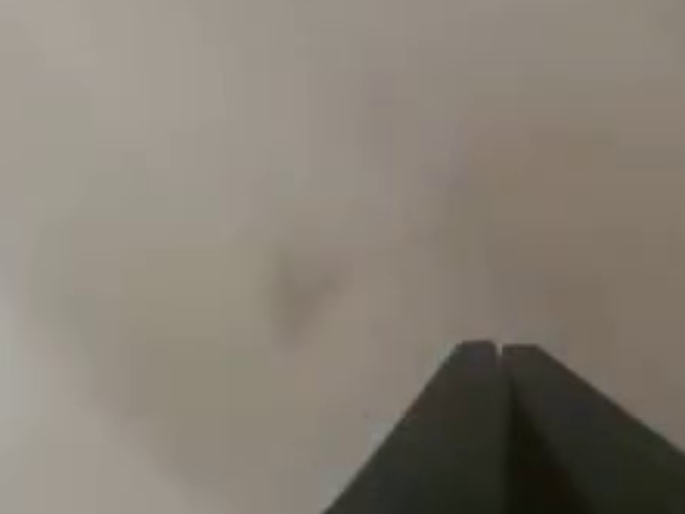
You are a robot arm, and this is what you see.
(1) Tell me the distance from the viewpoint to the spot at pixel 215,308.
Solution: It's 20.6 centimeters away.
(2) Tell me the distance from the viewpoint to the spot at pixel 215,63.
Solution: It's 19.6 centimeters away.
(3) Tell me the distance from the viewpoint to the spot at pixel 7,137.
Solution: It's 21.8 centimeters away.
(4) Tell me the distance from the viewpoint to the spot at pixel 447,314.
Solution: It's 18.7 centimeters away.
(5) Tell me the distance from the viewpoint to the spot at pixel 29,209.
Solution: It's 21.9 centimeters away.
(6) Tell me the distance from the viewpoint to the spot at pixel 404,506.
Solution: It's 6.9 centimeters away.
